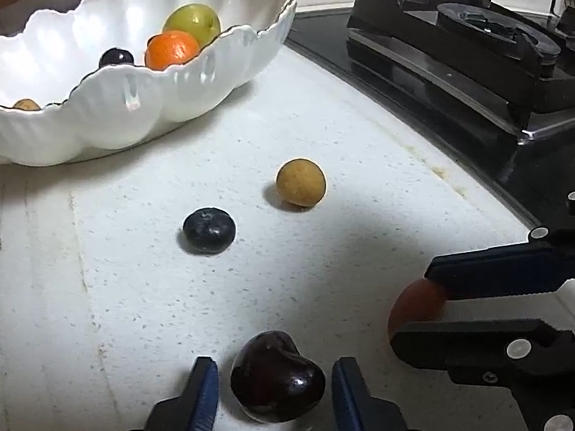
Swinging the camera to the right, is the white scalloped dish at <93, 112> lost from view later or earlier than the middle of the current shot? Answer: earlier
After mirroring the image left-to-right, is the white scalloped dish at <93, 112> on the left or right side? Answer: right
